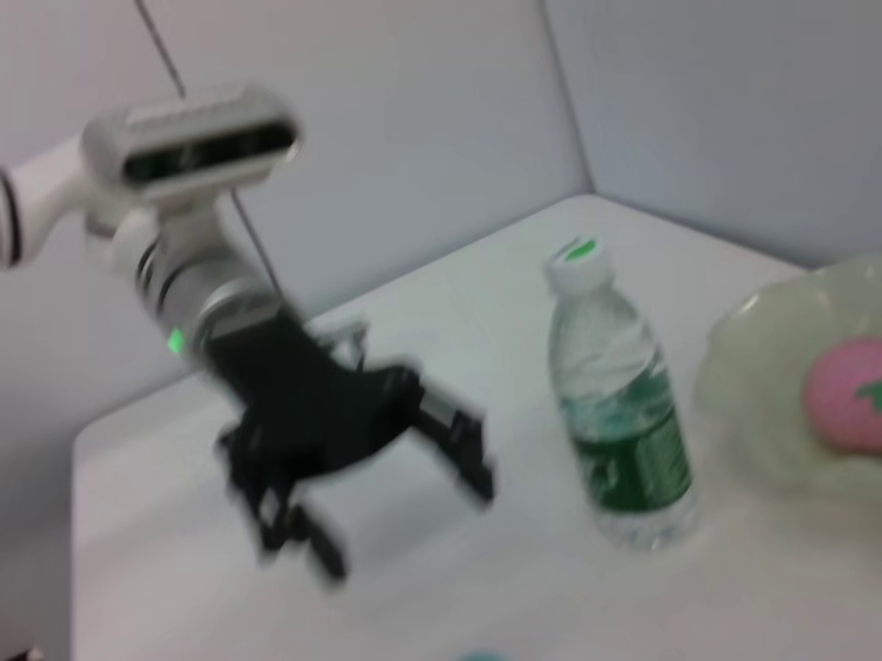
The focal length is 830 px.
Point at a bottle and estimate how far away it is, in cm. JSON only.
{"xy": [611, 384], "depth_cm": 41.4}
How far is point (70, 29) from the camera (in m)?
0.711
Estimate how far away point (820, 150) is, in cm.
60.5
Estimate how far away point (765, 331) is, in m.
0.533
